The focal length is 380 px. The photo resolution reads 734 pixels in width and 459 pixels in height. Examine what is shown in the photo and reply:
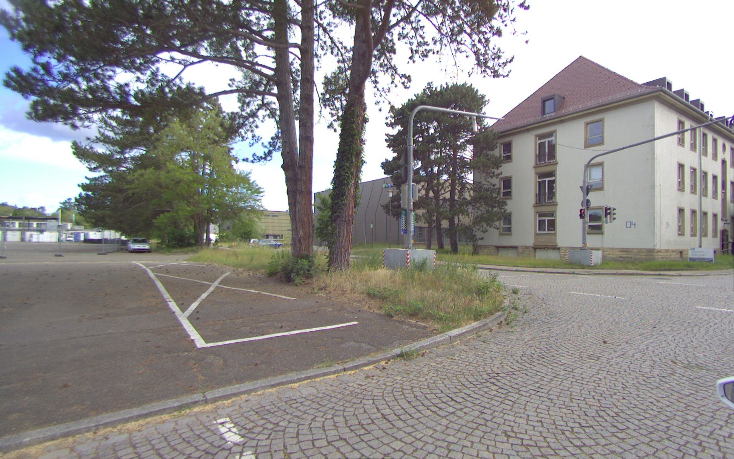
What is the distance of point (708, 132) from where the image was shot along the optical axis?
35.4m

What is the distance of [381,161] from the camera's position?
38.5m

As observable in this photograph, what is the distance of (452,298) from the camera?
25.1 feet

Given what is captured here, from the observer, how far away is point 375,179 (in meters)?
56.7

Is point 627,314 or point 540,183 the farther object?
point 540,183

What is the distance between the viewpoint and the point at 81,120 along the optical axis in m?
8.51

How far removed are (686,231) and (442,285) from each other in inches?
1326

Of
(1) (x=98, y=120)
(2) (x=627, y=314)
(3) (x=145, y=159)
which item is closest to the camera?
(2) (x=627, y=314)

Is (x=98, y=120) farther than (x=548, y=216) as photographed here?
No

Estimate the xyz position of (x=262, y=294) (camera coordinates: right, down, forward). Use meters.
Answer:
(-2.50, 1.38, 8.73)

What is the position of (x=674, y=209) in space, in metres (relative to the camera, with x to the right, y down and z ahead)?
(24.92, -1.78, 30.79)

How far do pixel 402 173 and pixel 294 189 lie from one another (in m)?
4.37

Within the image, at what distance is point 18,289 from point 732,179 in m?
56.7

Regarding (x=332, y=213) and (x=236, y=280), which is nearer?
(x=236, y=280)

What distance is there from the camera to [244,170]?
122 feet

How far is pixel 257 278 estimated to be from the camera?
1145 centimetres

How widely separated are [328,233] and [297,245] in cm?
107

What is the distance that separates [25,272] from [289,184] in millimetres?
8100

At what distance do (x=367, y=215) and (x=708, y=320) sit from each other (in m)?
51.4

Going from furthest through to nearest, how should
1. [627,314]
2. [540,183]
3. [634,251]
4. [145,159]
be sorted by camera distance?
[145,159]
[540,183]
[634,251]
[627,314]

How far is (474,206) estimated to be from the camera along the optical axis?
1610 inches

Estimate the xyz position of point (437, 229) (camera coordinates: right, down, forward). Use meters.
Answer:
(7.45, -0.33, 41.43)

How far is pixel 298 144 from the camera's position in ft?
38.2
